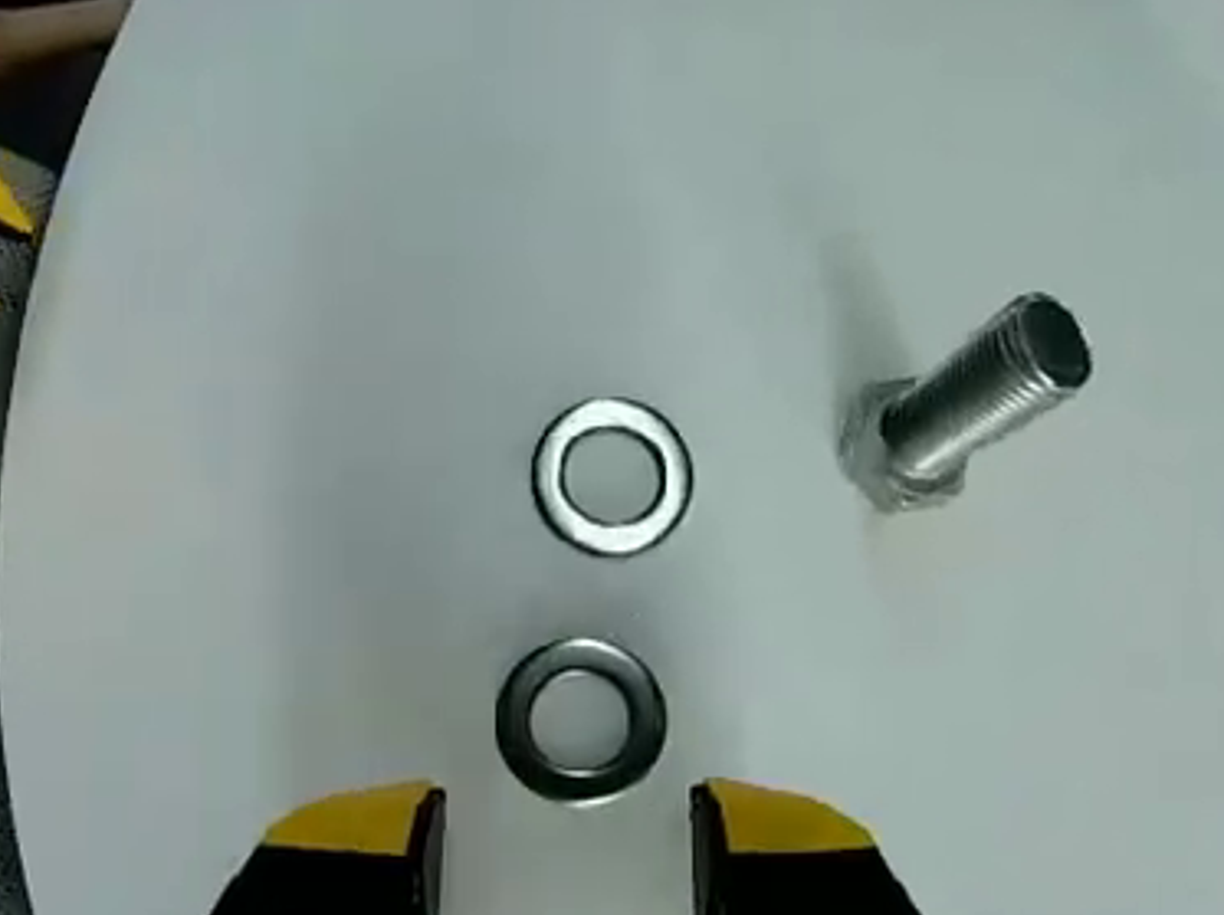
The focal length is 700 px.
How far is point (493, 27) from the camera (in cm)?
19.2
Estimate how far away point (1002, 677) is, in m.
0.137
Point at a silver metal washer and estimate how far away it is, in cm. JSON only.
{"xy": [615, 539], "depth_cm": 14.9}
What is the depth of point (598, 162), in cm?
17.5
